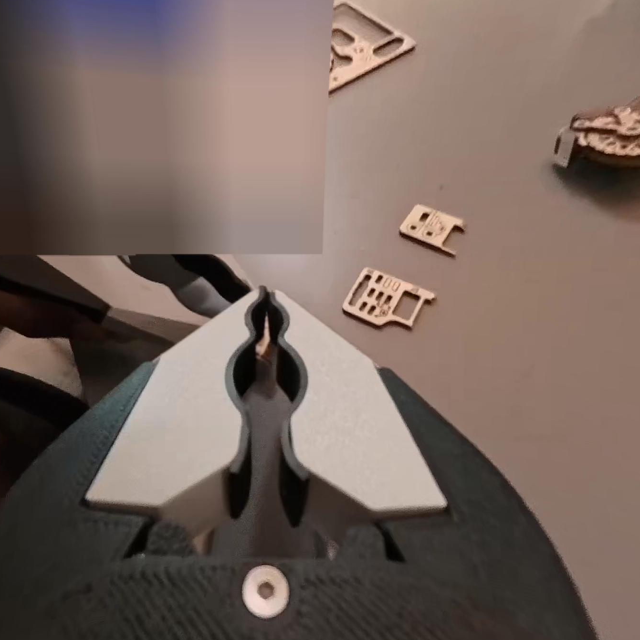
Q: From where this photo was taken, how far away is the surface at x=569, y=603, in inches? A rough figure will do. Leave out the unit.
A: 2
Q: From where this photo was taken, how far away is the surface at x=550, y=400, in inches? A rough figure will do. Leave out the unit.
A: 7
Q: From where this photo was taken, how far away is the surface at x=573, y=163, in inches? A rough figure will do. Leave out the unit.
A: 9
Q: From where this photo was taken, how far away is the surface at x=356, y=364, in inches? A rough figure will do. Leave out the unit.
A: 4
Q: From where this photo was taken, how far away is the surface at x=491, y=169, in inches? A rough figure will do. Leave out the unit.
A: 10
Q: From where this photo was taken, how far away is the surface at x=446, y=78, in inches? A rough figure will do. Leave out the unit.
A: 11
